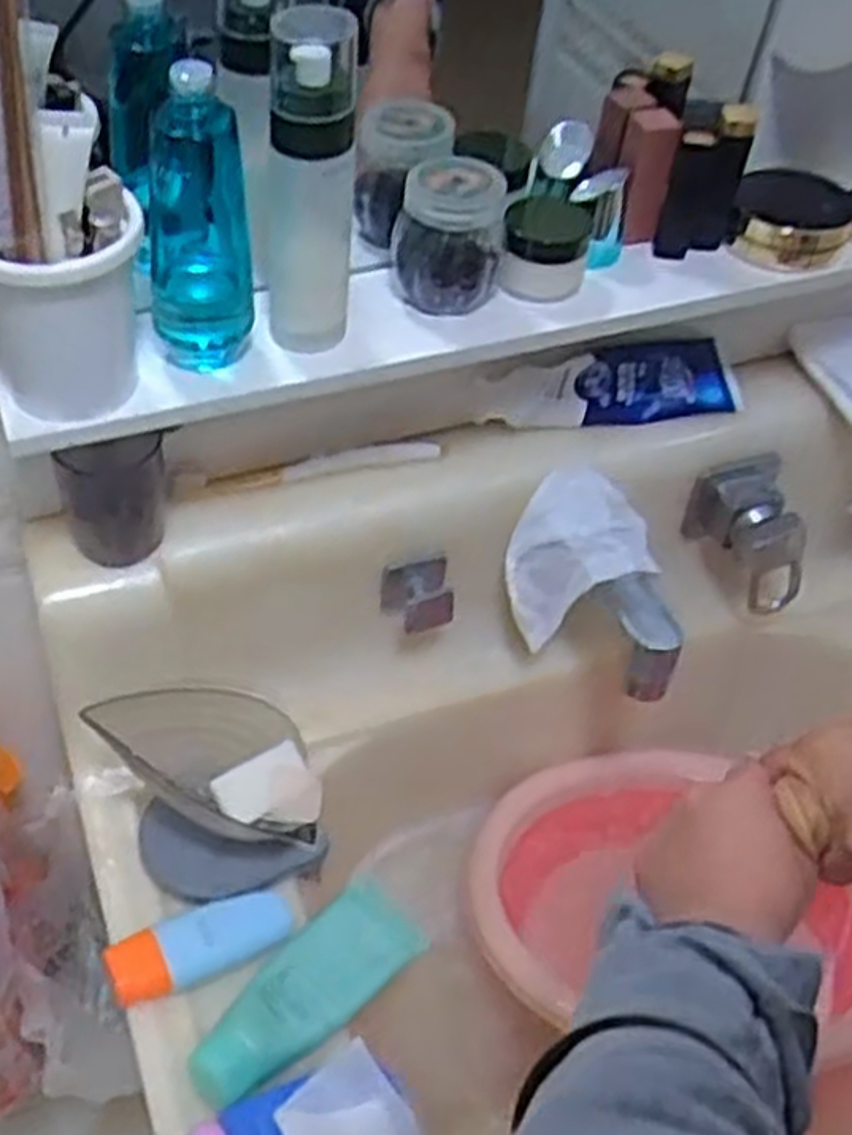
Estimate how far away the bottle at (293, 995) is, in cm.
67.2
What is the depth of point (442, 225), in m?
0.631
